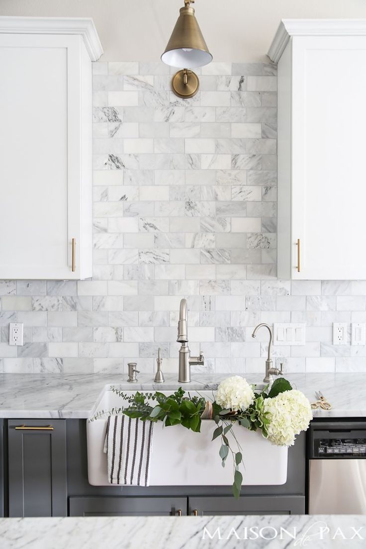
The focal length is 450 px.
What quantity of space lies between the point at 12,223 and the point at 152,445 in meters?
1.14

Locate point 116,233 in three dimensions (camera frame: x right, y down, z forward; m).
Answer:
(-0.35, -0.22, 2.36)

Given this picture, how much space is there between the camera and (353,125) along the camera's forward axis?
203 centimetres

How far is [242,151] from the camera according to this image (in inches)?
92.7

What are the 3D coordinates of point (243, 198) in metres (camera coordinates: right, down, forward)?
(0.32, -0.40, 2.36)

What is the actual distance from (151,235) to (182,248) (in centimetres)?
17

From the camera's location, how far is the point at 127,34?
2.34 metres

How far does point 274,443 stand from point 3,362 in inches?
59.0

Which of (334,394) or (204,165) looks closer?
(334,394)

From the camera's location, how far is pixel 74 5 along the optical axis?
234 centimetres

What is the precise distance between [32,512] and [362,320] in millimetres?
1787

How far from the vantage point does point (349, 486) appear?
174 centimetres

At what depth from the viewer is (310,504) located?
5.69 feet

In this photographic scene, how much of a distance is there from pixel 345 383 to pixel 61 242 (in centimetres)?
150

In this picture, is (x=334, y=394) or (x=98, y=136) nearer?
(x=334, y=394)

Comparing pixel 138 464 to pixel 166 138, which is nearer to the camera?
pixel 138 464

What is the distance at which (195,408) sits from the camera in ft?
5.25

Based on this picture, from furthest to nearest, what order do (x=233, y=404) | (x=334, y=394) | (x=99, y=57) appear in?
(x=99, y=57) → (x=334, y=394) → (x=233, y=404)

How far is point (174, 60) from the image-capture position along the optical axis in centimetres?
178

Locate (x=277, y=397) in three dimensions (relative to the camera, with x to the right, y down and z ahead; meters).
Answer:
(0.33, 0.43, 1.55)

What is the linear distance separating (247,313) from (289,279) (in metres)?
0.37

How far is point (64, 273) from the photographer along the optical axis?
203cm

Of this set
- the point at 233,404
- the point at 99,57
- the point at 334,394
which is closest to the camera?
the point at 233,404
